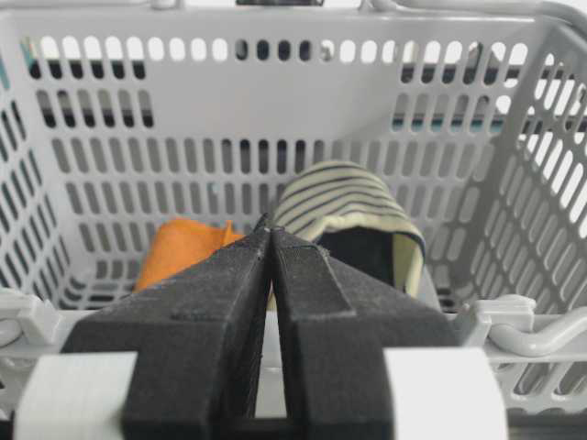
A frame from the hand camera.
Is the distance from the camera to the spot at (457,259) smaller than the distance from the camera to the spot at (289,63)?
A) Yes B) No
B

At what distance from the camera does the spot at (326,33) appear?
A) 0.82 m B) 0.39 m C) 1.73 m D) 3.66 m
B

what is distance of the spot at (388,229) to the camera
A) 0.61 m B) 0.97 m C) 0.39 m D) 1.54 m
C

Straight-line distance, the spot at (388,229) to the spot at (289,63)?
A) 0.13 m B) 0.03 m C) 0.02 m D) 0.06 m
A

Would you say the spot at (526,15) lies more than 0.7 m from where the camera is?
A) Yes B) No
B

